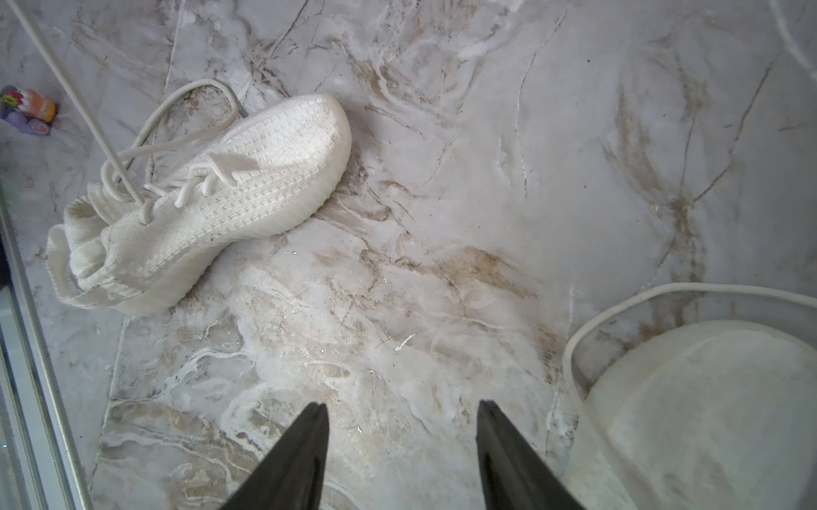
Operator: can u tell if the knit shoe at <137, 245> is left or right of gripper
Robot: left
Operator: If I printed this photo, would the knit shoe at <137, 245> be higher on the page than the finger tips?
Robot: yes
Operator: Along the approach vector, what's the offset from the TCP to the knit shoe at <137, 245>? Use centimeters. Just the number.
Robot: 10.7
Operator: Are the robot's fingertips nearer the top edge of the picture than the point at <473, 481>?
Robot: yes
